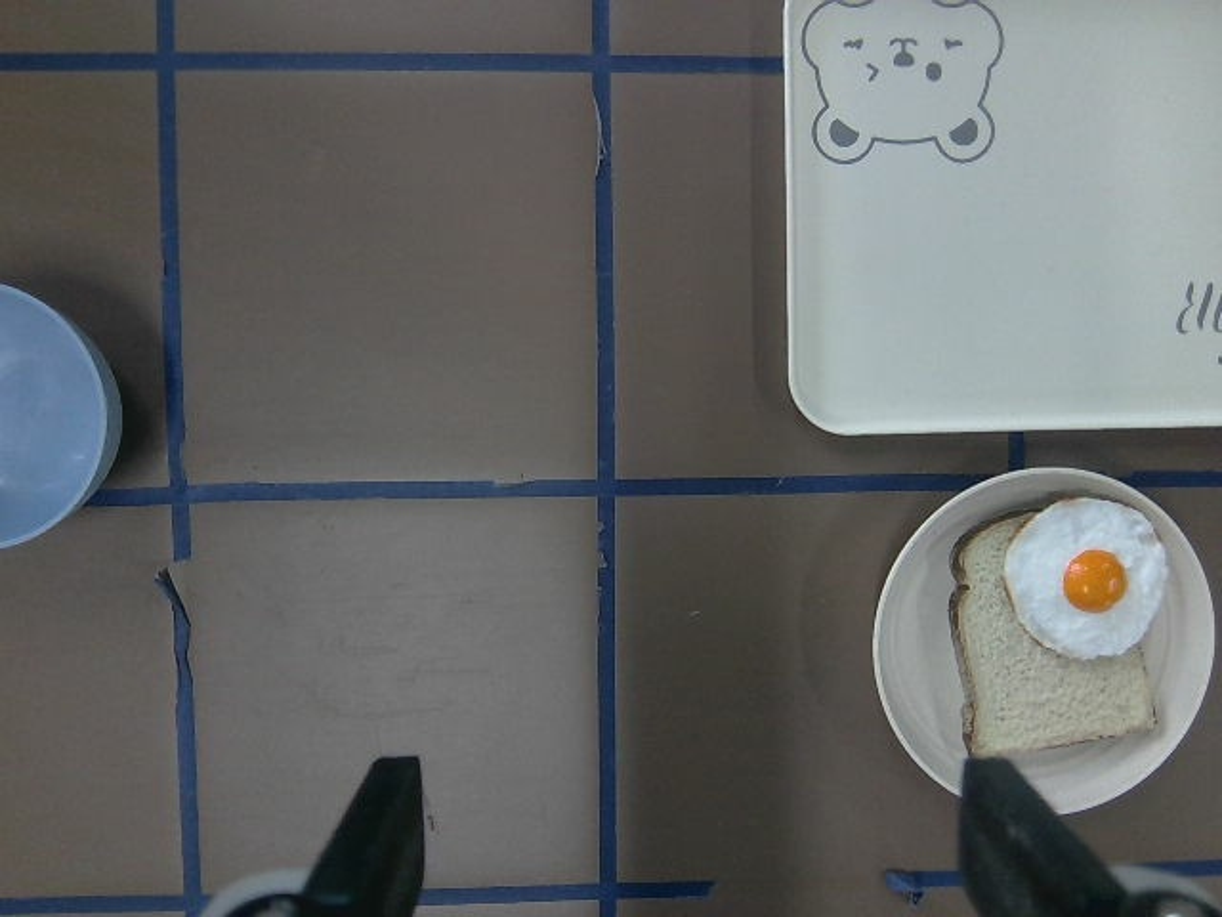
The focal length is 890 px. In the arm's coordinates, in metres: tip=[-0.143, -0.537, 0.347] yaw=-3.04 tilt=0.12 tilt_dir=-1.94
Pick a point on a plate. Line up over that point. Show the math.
Plate: at (1083, 774)
Spot straight below the gripper: (611, 557)
Error right in the picture ≈ 0.269 m
Error up in the picture ≈ -0.131 m
Picture right, in the arm's axes = (cos(yaw), sin(yaw)) = (cos(-3.04), sin(-3.04)) = (-0.995, -0.101)
Picture up, in the arm's axes = (-sin(yaw), cos(yaw)) = (0.101, -0.995)
Move = error right · picture right + error up · picture up = 0.269 · (-0.995, -0.101) + (-0.131) · (0.101, -0.995) = (-0.281, 0.103) m
New position = tip + move = (-0.143, -0.537) + (-0.281, 0.103) = (-0.424, -0.434) m
Distance to move = √((-0.281)² + 0.103²) = 0.299 m
Lined up already (within 0.02 m)? 0.299 ≥ 0.02, so no
